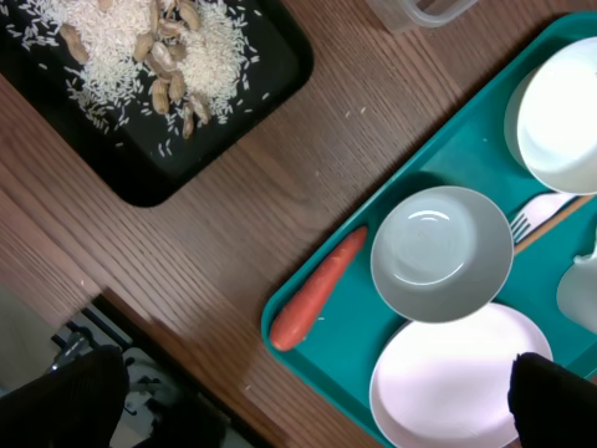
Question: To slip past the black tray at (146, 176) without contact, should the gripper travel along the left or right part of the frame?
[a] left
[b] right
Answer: [b]

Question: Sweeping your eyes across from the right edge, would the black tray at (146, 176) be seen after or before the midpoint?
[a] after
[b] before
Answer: [a]

